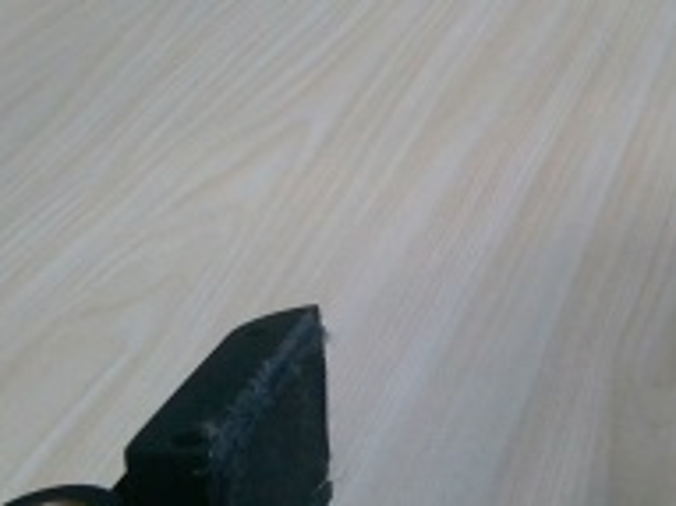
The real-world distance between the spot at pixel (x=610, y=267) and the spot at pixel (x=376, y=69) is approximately 16cm.
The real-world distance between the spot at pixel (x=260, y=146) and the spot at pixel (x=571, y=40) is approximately 15cm.
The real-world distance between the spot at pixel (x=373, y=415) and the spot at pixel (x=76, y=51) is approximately 28cm.
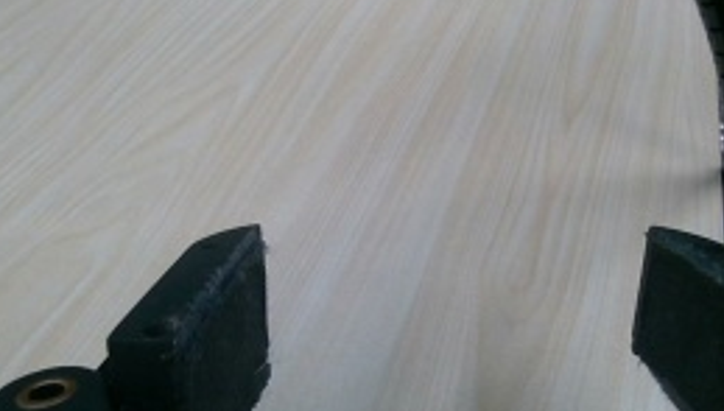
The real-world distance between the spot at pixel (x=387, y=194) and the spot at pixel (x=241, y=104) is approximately 10cm.
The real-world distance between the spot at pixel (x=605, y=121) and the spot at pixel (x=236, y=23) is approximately 22cm.
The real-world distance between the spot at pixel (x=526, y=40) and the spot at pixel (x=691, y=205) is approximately 14cm.
